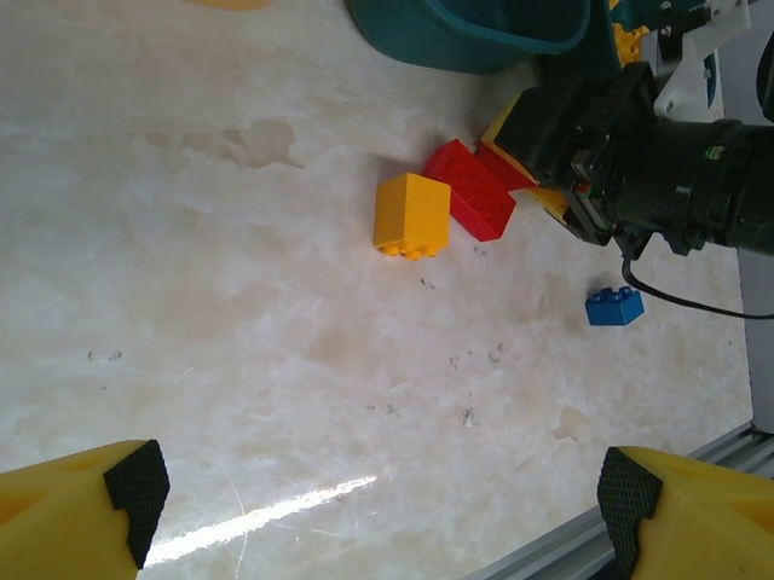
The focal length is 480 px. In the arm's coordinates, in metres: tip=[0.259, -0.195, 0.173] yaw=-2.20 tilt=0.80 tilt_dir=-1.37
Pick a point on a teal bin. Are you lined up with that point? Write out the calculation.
Teal bin: pixel (479, 36)
Where the gripper would land if it went straight down: (188, 394)
Error right in the picture ≈ 0.122 m
Error up in the picture ≈ 0.188 m
Picture right, in the arm's axes = (cos(yaw), sin(yaw)) = (cos(-2.20), sin(-2.20)) = (-0.589, -0.808)
Picture up, in the arm's axes = (-sin(yaw), cos(yaw)) = (0.808, -0.589)
Move = error right × picture right + error up × picture up = 0.122 × (-0.589, -0.808) + 0.188 × (0.808, -0.589) = (0.080, -0.209) m
Target = tip + move = (0.259, -0.195) + (0.080, -0.209) = (0.339, -0.404) m
Distance to move = √(0.080² + (-0.209)²) = 0.224 m
Lined up (within 0.02 m)? 0.224 ≥ 0.02, so no
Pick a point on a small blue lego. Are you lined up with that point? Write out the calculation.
Small blue lego: pixel (608, 308)
Where the gripper would land if it went straight down: (188, 394)
Error right in the picture ≈ 0.313 m
Error up in the picture ≈ 0.053 m
Picture right, in the arm's axes = (cos(yaw), sin(yaw)) = (cos(-2.20), sin(-2.20)) = (-0.589, -0.808)
Picture up, in the arm's axes = (-sin(yaw), cos(yaw)) = (0.808, -0.589)
Move = error right × picture right + error up × picture up = 0.313 × (-0.589, -0.808) + 0.053 × (0.808, -0.589) = (-0.142, -0.284) m
Target = tip + move = (0.259, -0.195) + (-0.142, -0.284) = (0.117, -0.479) m
Distance to move = √((-0.142)² + (-0.284)²) = 0.318 m
Lined up (within 0.02 m)? 0.318 ≥ 0.02, so no
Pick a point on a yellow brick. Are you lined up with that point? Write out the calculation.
Yellow brick: pixel (413, 218)
Where the gripper would land if it went straight down: (188, 394)
Error right in the picture ≈ 0.106 m
Error up in the picture ≈ 0.093 m
Picture right, in the arm's axes = (cos(yaw), sin(yaw)) = (cos(-2.20), sin(-2.20)) = (-0.589, -0.808)
Picture up, in the arm's axes = (-sin(yaw), cos(yaw)) = (0.808, -0.589)
Move = error right × picture right + error up × picture up = 0.106 × (-0.589, -0.808) + 0.093 × (0.808, -0.589) = (0.013, -0.140) m
Target = tip + move = (0.259, -0.195) + (0.013, -0.140) = (0.272, -0.335) m
Distance to move = √(0.013² + (-0.140)²) = 0.141 m
Lined up (within 0.02 m)? 0.141 ≥ 0.02, so no
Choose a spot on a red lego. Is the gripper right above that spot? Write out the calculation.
Red lego: pixel (481, 202)
Where the gripper would land if it went straight down: (188, 394)
Error right in the picture ≈ 0.170 m
Error up in the picture ≈ 0.116 m
Picture right, in the arm's axes = (cos(yaw), sin(yaw)) = (cos(-2.20), sin(-2.20)) = (-0.589, -0.808)
Picture up, in the arm's axes = (-sin(yaw), cos(yaw)) = (0.808, -0.589)
Move = error right × picture right + error up × picture up = 0.170 × (-0.589, -0.808) + 0.116 × (0.808, -0.589) = (-0.006, -0.206) m
Target = tip + move = (0.259, -0.195) + (-0.006, -0.206) = (0.253, -0.401) m
Distance to move = √((-0.006)² + (-0.206)²) = 0.206 m
Lined up (within 0.02 m)? 0.206 ≥ 0.02, so no
